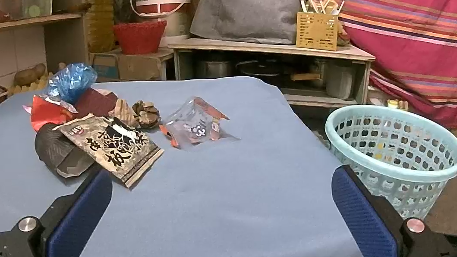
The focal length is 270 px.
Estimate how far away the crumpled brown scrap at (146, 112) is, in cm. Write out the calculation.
Real span ≈ 4.9 cm
Edges: (142, 101), (152, 128)
Apparent span = sqrt((152 - 142)^2 + (128 - 101)^2) = 29 px
Depth = focal length * real span / apparent span = 270 * 4.9 / 29 = 45.6 cm
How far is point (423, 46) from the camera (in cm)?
106.3
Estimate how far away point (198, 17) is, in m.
1.199
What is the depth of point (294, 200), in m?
0.260
